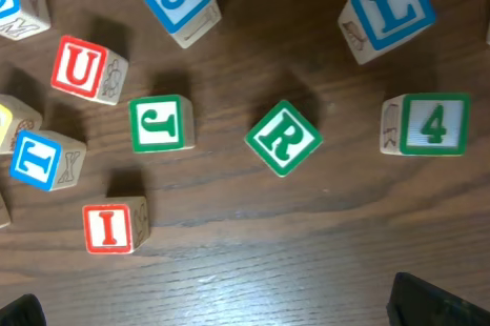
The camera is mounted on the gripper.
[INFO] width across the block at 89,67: 40mm.
